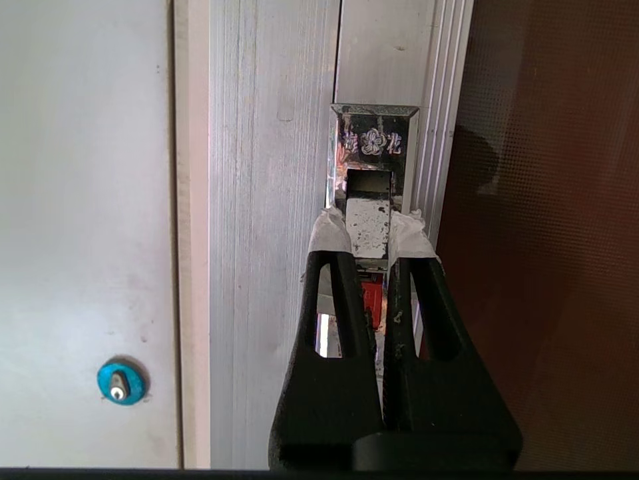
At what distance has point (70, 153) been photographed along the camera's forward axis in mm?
373

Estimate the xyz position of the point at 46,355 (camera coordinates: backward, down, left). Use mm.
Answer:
(-431, 115, 272)

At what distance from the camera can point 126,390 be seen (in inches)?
16.77

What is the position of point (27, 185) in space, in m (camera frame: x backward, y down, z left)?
(-0.387, -0.049, 0.261)

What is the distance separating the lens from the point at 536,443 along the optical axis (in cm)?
35.1

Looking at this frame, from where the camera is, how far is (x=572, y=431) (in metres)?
0.342

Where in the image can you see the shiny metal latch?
(367,227)

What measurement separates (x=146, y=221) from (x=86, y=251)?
69 millimetres

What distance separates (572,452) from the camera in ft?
1.142

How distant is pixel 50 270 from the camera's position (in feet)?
1.335

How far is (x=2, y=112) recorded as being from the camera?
0.371 meters

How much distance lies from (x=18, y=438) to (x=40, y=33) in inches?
15.90

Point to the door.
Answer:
(602,233)

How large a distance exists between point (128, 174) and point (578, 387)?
0.410 metres

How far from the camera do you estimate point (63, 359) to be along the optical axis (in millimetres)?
430

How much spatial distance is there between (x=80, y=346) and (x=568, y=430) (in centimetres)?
45.0
